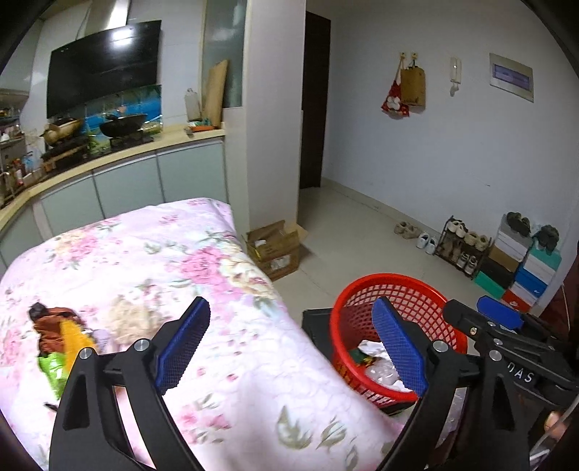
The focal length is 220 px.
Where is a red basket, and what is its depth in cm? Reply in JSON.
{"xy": [419, 303], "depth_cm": 31.5}
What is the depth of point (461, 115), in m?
1.080
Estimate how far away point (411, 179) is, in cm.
168.0
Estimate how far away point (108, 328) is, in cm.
19.2
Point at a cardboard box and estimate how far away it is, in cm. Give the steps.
Position in the image: (272, 246)
Endpoints: (268, 225), (285, 275)
Span in the image = sqrt((285 - 268)^2 + (275 - 225)^2) = 53 px
Physical span ≈ 29.3 cm
Depth = focal length * physical span / span in the image = 220 * 29.3 / 53 = 121.6 cm
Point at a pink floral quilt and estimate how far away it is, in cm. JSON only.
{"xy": [256, 399], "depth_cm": 15.8}
